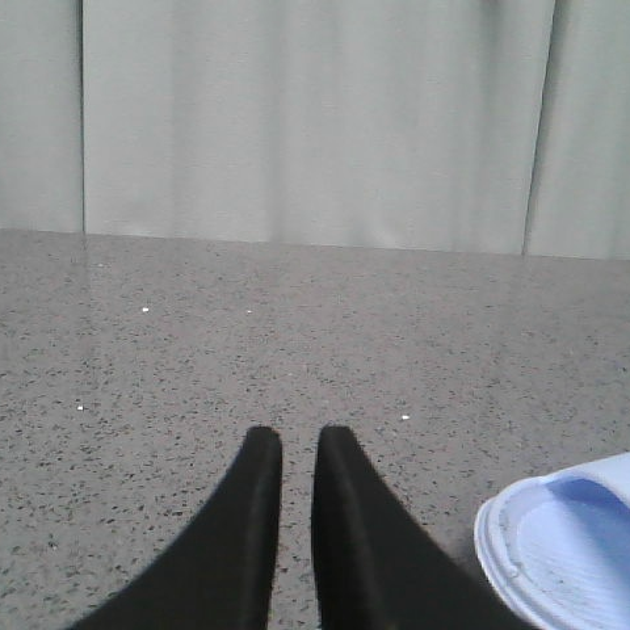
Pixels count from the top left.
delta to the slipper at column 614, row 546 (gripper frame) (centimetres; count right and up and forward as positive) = [11, -9, 8]
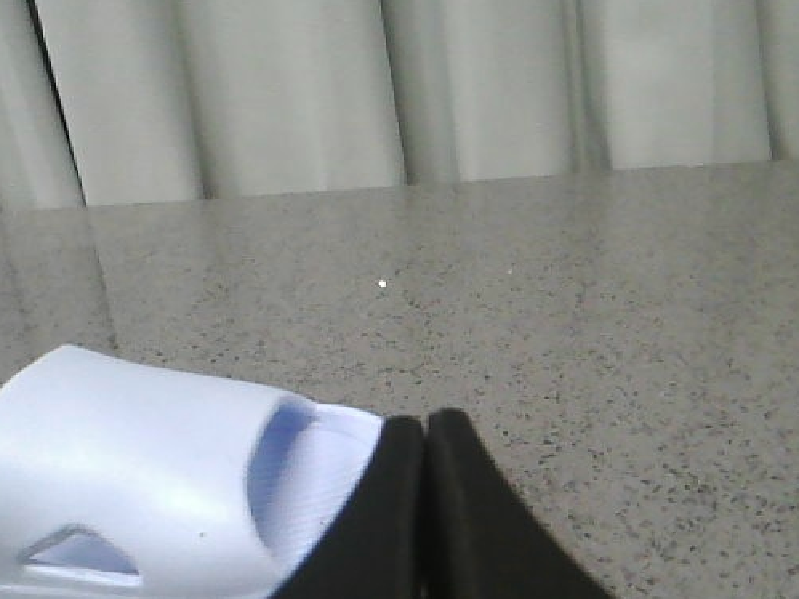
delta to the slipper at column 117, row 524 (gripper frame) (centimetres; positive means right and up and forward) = [-8, -7, 7]
